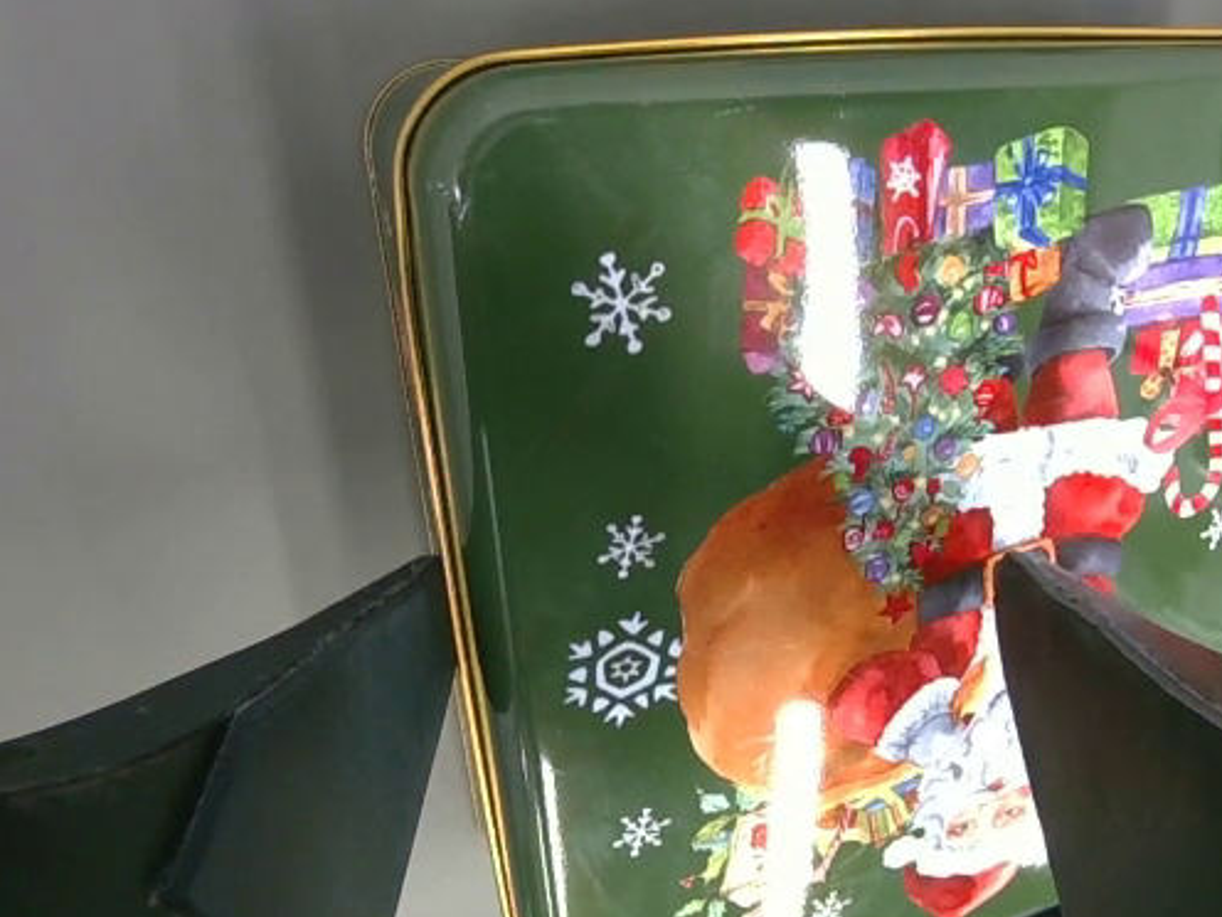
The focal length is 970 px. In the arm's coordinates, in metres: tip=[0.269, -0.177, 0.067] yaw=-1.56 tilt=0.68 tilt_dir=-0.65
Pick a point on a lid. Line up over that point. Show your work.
Lid: pixel (792, 329)
Going straight down, the gripper lands at: (725, 579)
Offset right in the picture ≈ 0.004 m
Offset up in the picture ≈ 0.041 m
Picture right, in the arm's axes = (cos(yaw), sin(yaw)) = (cos(-1.56), sin(-1.56)) = (0.011, -1.000)
Picture up, in the arm's axes = (-sin(yaw), cos(yaw)) = (1.000, 0.011)
Move = offset right × picture right + offset up × picture up = 0.004 × (0.011, -1.000) + 0.041 × (1.000, 0.011) = (0.041, -0.004) m
Target = tip + move = (0.269, -0.177) + (0.041, -0.004) = (0.310, -0.181) m
Length of the move = √(0.041² + (-0.004)²) = 0.041 m
Already lined up (within 0.02 m)? 0.041 ≥ 0.02, so no
